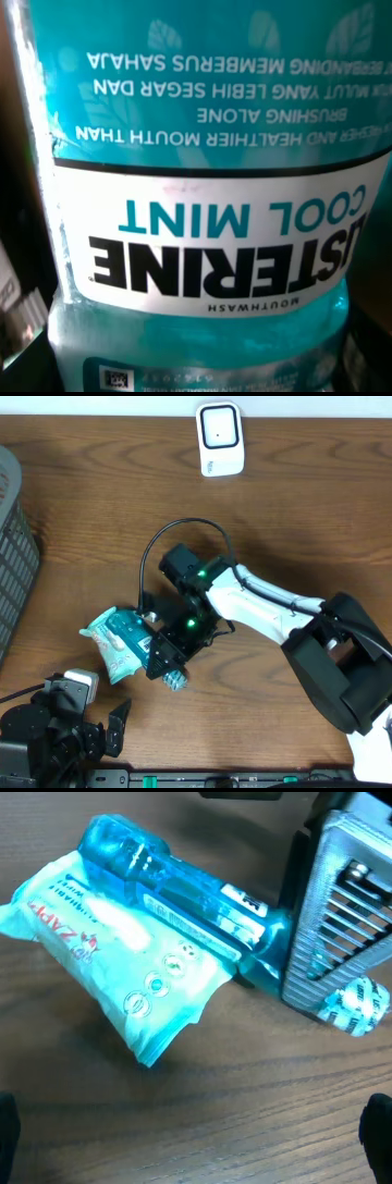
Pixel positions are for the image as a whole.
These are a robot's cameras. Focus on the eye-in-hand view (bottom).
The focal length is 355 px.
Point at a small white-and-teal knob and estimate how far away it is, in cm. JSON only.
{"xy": [354, 1004], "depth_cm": 17.2}
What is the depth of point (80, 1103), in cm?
18.4
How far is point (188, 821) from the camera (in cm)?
27.1
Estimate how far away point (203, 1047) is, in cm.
20.7
